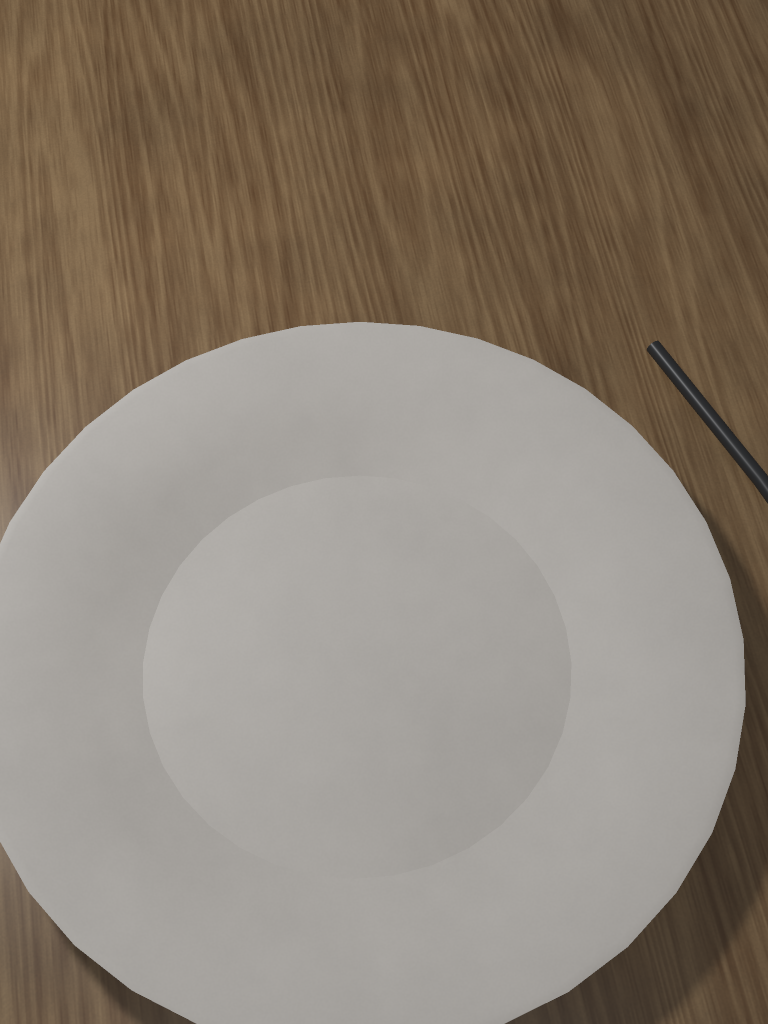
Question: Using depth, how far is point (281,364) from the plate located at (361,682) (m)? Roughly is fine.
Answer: 0.12m

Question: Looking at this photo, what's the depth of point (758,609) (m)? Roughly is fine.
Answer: I'd estimate 0.46m.

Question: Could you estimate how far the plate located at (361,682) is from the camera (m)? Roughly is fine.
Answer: About 0.44m.

